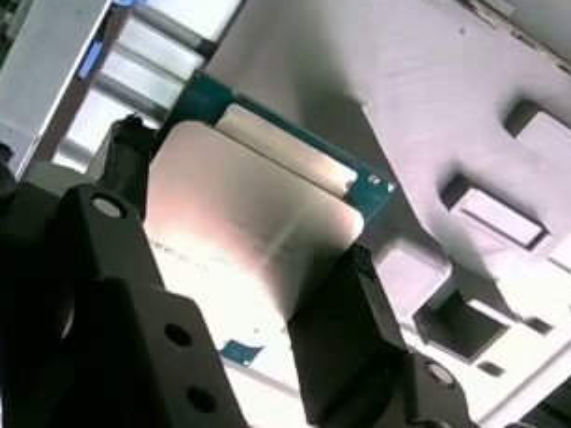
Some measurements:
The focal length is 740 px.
camera-nearest of the spot at pixel (56, 395) and the spot at pixel (38, 28) ... the spot at pixel (56, 395)
true distance the spot at pixel (38, 28) to the spot at pixel (361, 393) ... 116 millimeters
est. distance the spot at pixel (310, 234) to the spot at pixel (493, 62) ... 249 millimeters
depth to the spot at pixel (310, 234) ... 154 millimeters
